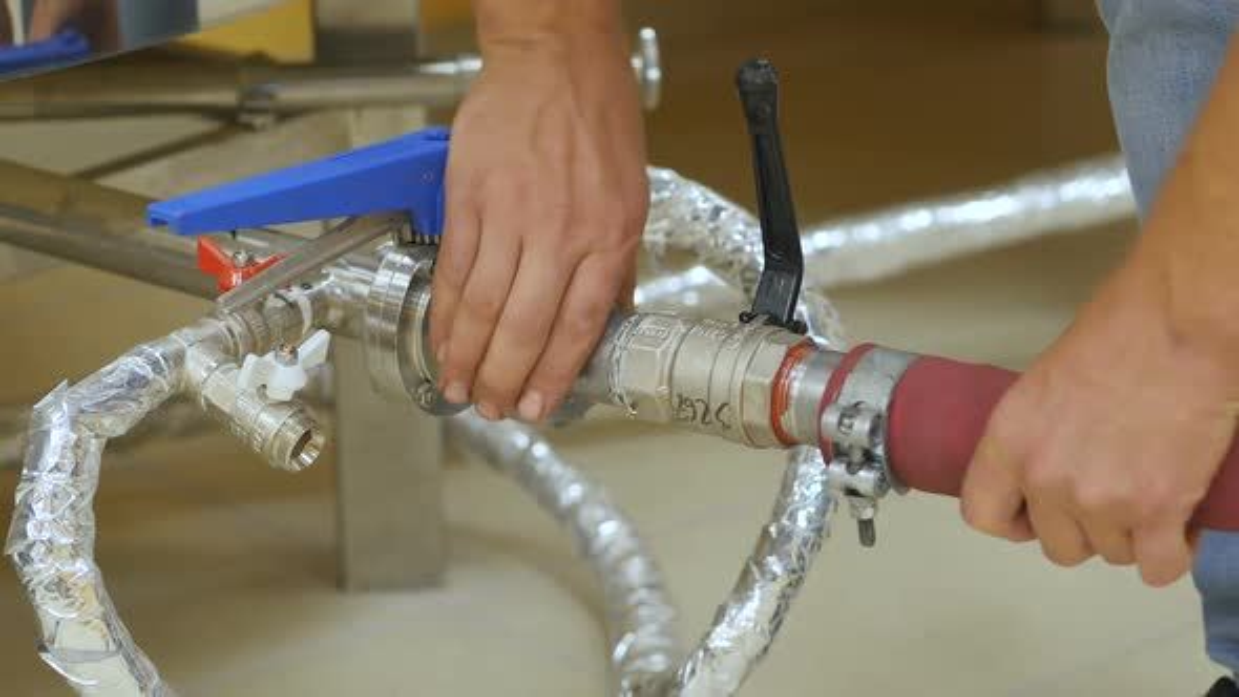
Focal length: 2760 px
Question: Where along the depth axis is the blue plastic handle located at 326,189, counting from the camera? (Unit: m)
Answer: 1.37

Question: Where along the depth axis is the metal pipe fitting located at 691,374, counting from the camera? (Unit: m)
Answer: 1.36

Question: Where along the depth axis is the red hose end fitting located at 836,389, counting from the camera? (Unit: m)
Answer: 1.32

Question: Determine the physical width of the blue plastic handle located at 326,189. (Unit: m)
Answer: 0.03

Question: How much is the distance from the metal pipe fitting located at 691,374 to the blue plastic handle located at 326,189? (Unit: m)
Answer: 0.20

